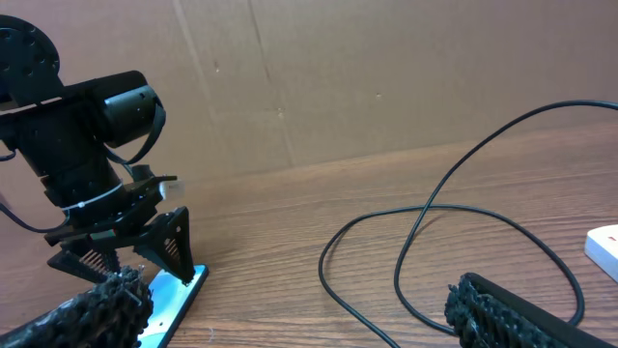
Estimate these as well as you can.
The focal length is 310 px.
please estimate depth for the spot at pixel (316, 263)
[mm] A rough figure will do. 380 millimeters
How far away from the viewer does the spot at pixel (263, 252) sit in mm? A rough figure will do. 422 millimeters
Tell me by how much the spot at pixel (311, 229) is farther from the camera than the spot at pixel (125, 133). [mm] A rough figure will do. 138 millimeters
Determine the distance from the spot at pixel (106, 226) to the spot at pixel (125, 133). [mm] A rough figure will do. 90 millimeters
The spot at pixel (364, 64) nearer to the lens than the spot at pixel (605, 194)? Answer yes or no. no
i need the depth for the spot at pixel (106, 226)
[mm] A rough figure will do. 286 millimeters
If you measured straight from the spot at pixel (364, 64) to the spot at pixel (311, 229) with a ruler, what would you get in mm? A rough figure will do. 311 millimeters
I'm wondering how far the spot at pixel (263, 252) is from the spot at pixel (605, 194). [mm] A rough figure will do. 422 millimeters
